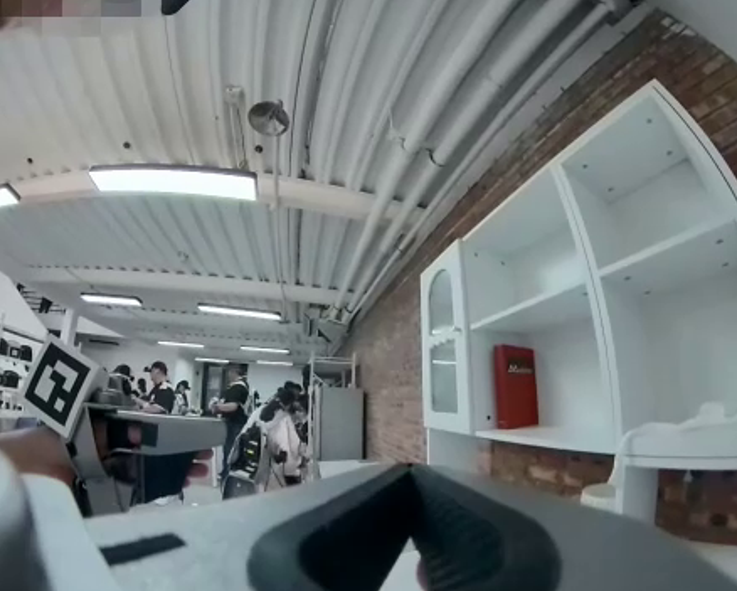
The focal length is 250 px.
Q: At what distance from the camera does the red book at pixel (515, 384) appear? Tell me briefly.
A: Looks like 63.4 centimetres.
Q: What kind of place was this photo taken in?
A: It is a large indoor workspace with a corrugated white ceiling and a brick wall.
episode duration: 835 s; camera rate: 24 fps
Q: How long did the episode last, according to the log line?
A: The episode lasted 835 s.
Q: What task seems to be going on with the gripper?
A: Unclear; perhaps moving through the room
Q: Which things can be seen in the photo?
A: Gripper, shelves, red book-like item, black-and-white marker, people, ceiling lights, pipes
